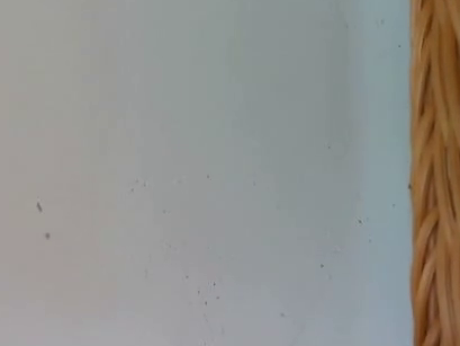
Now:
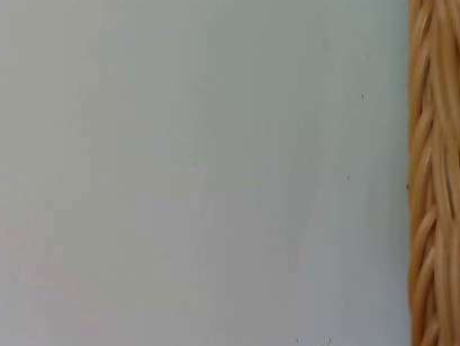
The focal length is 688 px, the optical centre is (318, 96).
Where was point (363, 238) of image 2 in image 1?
out of view
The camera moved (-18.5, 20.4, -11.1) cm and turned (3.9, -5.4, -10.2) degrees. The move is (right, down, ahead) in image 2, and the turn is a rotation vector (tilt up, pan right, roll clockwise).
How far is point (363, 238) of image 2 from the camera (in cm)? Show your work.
In image 1: out of view, so can't triangulate
Estimated depth ≈ 28.9 cm
